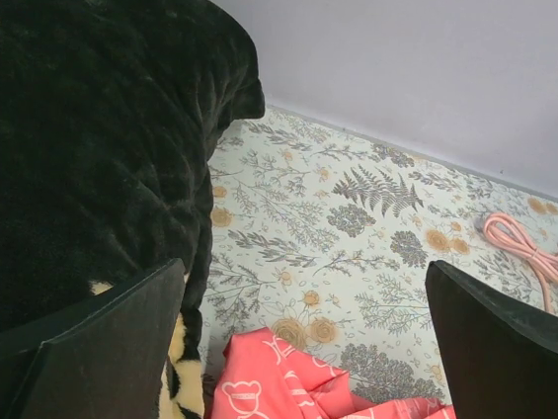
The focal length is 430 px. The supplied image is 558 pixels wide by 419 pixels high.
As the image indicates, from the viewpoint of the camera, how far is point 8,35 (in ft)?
0.908

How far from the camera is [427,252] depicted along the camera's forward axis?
1.902 ft

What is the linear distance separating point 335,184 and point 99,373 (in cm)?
53.3

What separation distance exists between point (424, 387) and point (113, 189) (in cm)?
37.9

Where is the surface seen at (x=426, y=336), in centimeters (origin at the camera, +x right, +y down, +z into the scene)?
(17.6, 15.1, 49.1)

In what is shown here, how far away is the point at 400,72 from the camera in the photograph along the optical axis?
24.46 inches

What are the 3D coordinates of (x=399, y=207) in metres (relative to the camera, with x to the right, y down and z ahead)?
(0.180, -0.004, 0.622)

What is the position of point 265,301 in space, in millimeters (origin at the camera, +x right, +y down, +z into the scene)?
(-14, 99, 456)

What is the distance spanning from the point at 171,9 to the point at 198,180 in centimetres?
15.1

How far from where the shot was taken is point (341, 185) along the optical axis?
609 millimetres

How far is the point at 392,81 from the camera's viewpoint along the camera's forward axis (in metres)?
0.634

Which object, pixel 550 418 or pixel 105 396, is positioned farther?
pixel 105 396

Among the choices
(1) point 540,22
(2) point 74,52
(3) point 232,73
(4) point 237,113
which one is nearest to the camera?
(2) point 74,52

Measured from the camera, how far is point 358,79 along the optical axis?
636mm

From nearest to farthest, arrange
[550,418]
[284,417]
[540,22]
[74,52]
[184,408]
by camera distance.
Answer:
[550,418]
[184,408]
[74,52]
[284,417]
[540,22]

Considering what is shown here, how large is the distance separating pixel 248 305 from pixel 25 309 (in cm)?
27.1

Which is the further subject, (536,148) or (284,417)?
(536,148)

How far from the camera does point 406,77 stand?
0.628 m

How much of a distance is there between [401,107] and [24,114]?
0.551 m

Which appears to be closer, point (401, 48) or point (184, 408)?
point (184, 408)

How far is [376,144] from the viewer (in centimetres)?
70.2

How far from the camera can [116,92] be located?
11.83 inches

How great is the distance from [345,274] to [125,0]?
0.358 m
